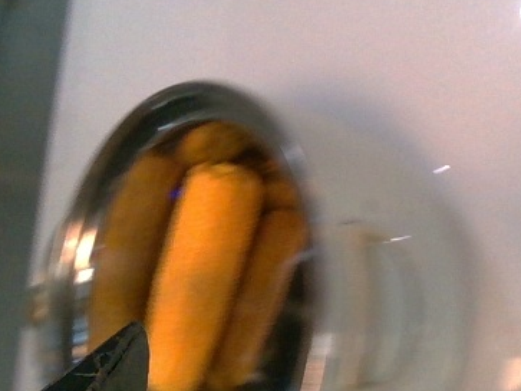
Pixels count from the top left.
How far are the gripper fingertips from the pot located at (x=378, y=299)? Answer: 14.9 cm
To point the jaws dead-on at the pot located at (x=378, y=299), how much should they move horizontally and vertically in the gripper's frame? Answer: right 1.0 cm; down 8.5 cm
